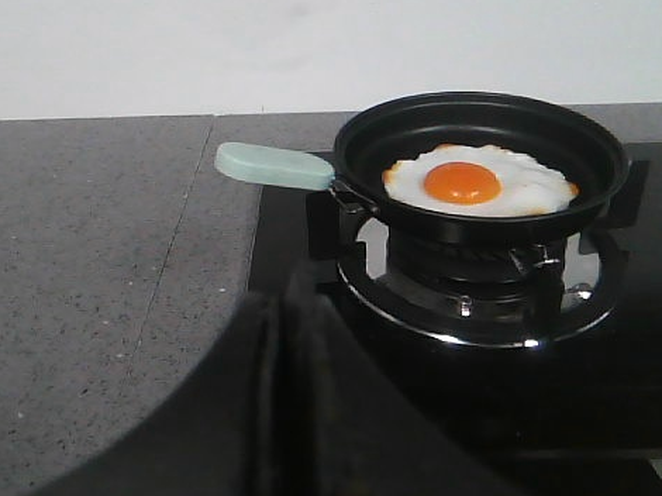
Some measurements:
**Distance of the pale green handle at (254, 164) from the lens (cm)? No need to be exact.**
34 centimeters

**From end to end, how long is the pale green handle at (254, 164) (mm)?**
62 millimeters

